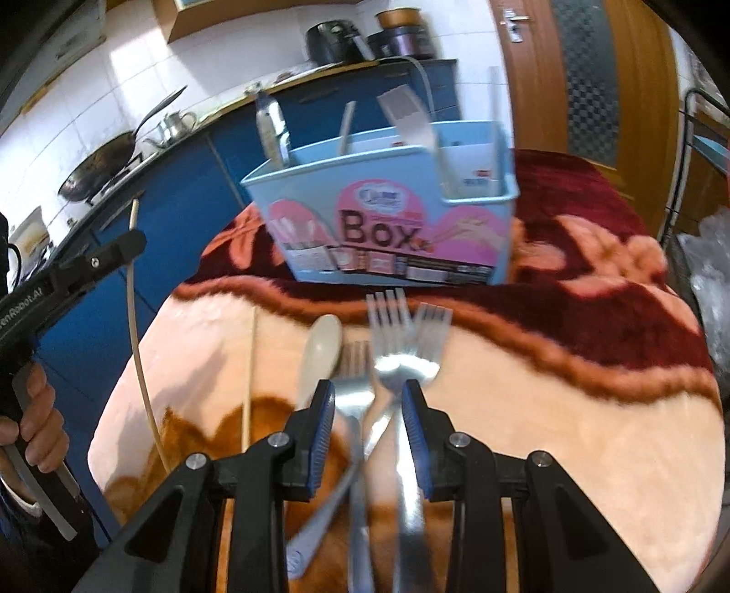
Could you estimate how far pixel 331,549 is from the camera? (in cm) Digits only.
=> 10.3
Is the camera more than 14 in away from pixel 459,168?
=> No
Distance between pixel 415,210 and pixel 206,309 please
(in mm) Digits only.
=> 232
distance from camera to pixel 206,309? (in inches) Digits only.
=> 10.4
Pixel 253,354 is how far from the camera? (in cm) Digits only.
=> 20.3
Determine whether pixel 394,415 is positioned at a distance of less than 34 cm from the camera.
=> Yes
